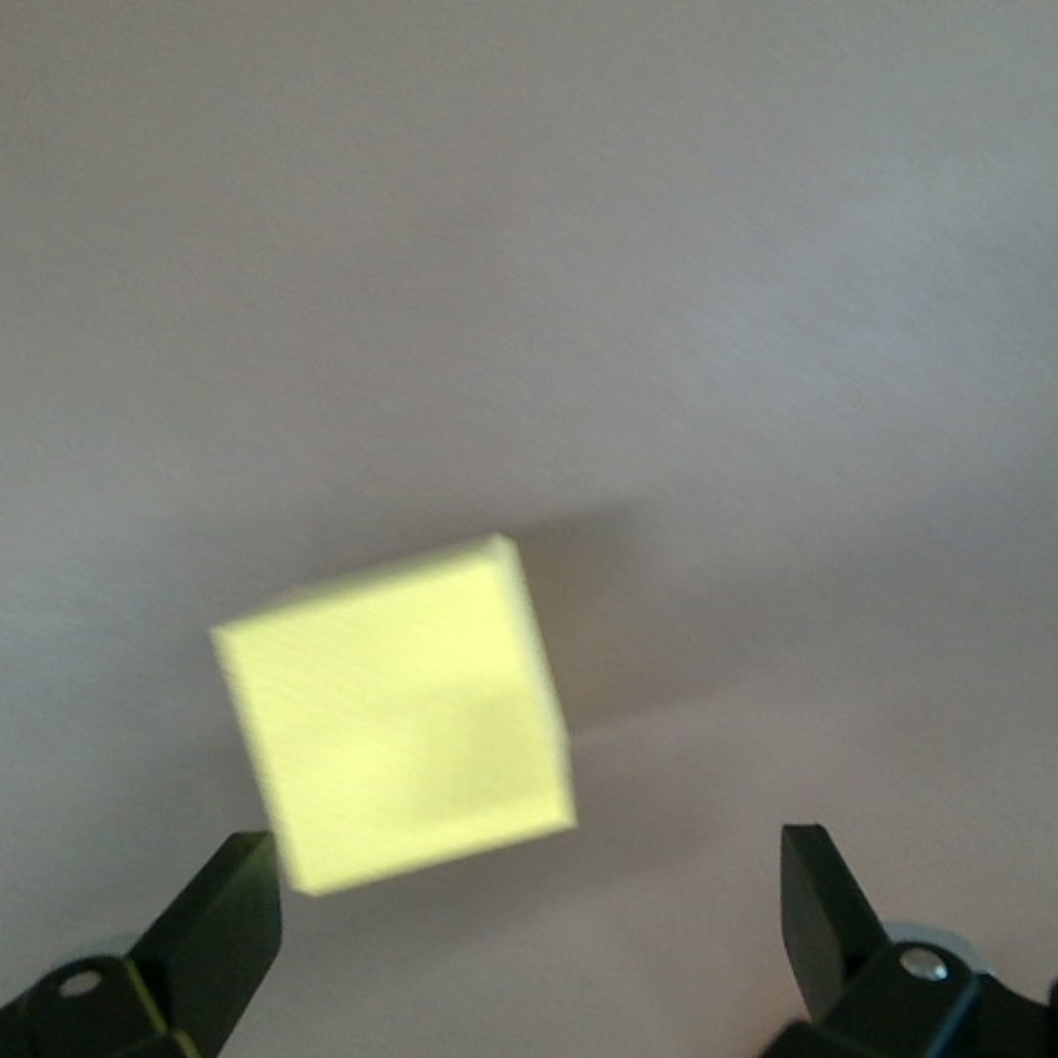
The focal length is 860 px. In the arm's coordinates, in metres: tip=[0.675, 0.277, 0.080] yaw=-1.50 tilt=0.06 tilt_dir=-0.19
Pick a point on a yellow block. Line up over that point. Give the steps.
Yellow block: pixel (395, 710)
Spot straight below the gripper: (535, 803)
Error right in the picture: about -0.029 m
Error up in the picture: about 0.022 m
Picture right, in the arm's axes = (cos(yaw), sin(yaw)) = (cos(-1.50), sin(-1.50)) = (0.071, -0.997)
Picture up, in the arm's axes = (-sin(yaw), cos(yaw)) = (0.997, 0.071)
Move = error right * picture right + error up * picture up = -0.029 * (0.071, -0.997) + 0.022 * (0.997, 0.071) = (0.020, 0.030) m
Target = tip + move = (0.675, 0.277) + (0.020, 0.030) = (0.695, 0.307) m
Distance to move = sqrt(0.020^2 + 0.030^2) = 0.036 m
Lined up before moving (within 0.02 m)? 0.036 >= 0.02, so no
